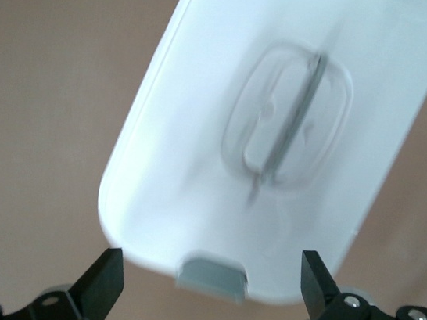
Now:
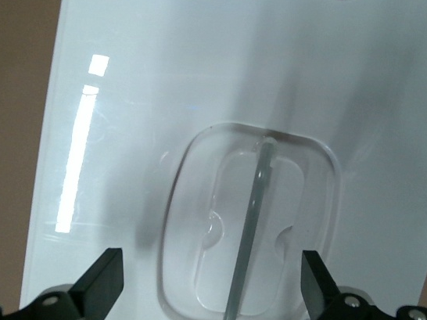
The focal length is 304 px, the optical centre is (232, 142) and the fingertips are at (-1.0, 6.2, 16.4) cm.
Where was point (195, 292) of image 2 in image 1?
[245, 150]
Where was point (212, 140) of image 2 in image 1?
[281, 51]
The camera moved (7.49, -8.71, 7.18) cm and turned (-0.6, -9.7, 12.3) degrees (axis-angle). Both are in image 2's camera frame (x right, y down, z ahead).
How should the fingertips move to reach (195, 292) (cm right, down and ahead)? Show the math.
Match in image 1: (245, 150)
Lens distortion: small
Without the rotation = (245, 150) rotated by (0.6, 9.7, -12.3) degrees = (298, 138)
Disparity in y = 138 − 292 = -154 px
Pixels from centre = 138 − 142 = -4 px
Depth = (focal length × move down − pixels from centre × move ahead) ÷ disparity = (304 × (-8.71) − (-4) × 7.18) ÷ (-154) = (-2647.84 − (-28.72)) ÷ (-154) = -2619.12 ÷ (-154) = 17.0 cm
Right of the camera = (x − centre x) × depth ÷ focal length = (195 − 232) × 17.0 ÷ 304 = -2.1 cm
Down from the camera = (y − centre y) × depth ÷ focal length = (292 − 142) × 17.0 ÷ 304 = 8.4 cm
Offset = (right, down, depth) − fingertips = (-2.1, 8.4, 17.0) − (-1.0, 6.2, 16.4) = (-1.1, 2.2, 0.6) cm
Between the fingers? no
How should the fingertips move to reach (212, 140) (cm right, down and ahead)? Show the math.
Match in image 1: (281, 51)
Lens distortion: small
Without the rotation = (281, 51) rotated by (0.6, 9.7, -12.3) degrees = (313, 30)
Disparity in y = 30 − 140 = -110 px
Pixels from centre = 30 − 142 = -112 px
Depth = (focal length × move down − pixels from centre × move ahead) ÷ disparity = (304 × (-8.71) − (-112) × 7.18) ÷ (-110) = (-2647.84 − (-804.16)) ÷ (-110) = -1843.68 ÷ (-110) = 16.8 cm
Right of the camera = (x − centre x) × depth ÷ focal length = (212 − 232) × 16.8 ÷ 304 = -1.1 cm
Down from the camera = (y − centre y) × depth ÷ focal length = (140 − 142) × 16.8 ÷ 304 = -0.1 cm
Offset = (right, down, depth) − fingertips = (-1.1, -0.1, 16.8) − (-1.0, 6.2, 16.4) = (-0.1, -6.3, 0.4) cm
Between the fingers? no
